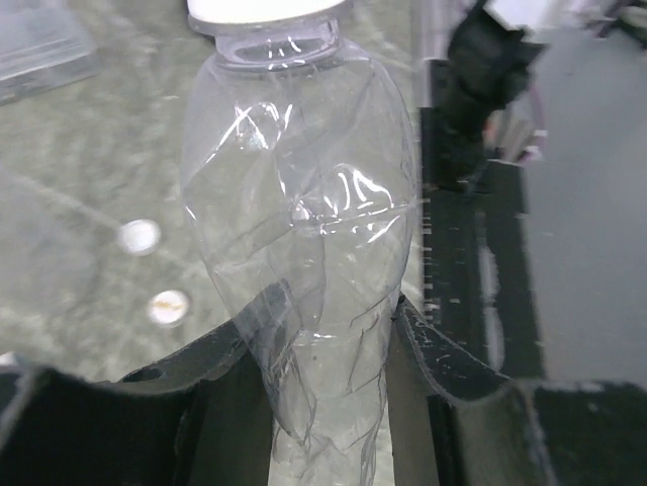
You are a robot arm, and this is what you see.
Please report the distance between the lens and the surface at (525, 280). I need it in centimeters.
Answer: 43.8 centimeters.
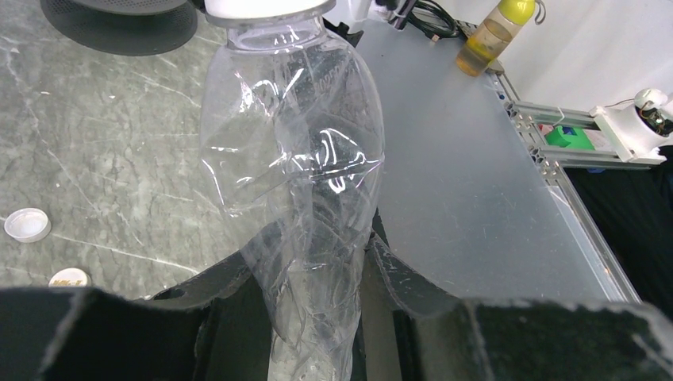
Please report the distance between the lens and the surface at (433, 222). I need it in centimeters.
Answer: 50.5 centimeters.
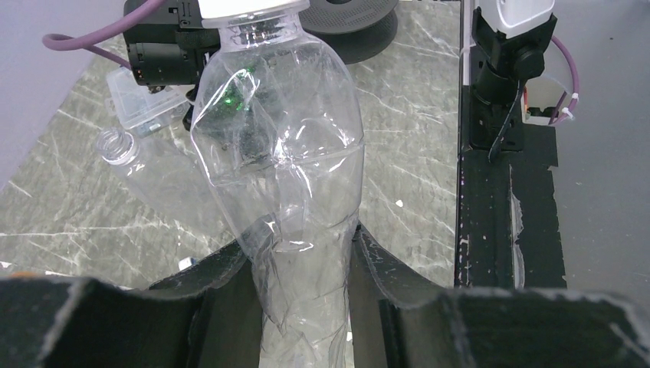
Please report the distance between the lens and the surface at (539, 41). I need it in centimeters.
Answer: 37.3 centimeters.
